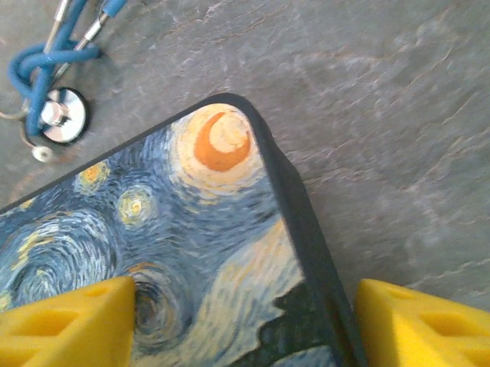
### Need the left-right offset of the starry painted lid at <183, 221> wrt the fingertips. (in inches) Answer in a sentence.
The sideways correction needed to align the end effector with the starry painted lid at <183, 221> is 0.8 inches to the left.

### How far is it, along the gripper's heading, from the fingertips to the starry painted lid at <183, 221>? (in inches) Answer in a sentence.
The axial distance from the jaws to the starry painted lid at <183, 221> is 0.4 inches.

### What vertical jog, in the tool frame, puts the fingertips in line with the starry painted lid at <183, 221>? (in inches) Answer in a sentence.
The up/down offset of the starry painted lid at <183, 221> from the tool axis, in the tool frame, is 0.8 inches up.

